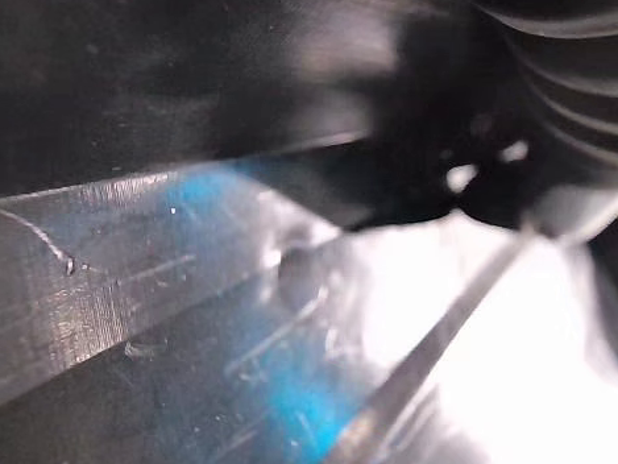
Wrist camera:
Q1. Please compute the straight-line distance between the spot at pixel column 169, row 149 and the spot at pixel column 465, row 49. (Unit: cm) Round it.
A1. 6 centimetres

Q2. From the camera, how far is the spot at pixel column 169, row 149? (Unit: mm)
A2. 73 millimetres

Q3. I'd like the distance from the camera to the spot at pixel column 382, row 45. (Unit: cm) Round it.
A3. 7 centimetres

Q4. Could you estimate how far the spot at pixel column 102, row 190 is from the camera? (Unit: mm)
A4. 70 millimetres

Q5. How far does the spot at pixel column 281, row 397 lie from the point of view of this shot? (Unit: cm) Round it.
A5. 8 centimetres

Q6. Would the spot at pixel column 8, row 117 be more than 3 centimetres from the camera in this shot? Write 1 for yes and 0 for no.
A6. 1

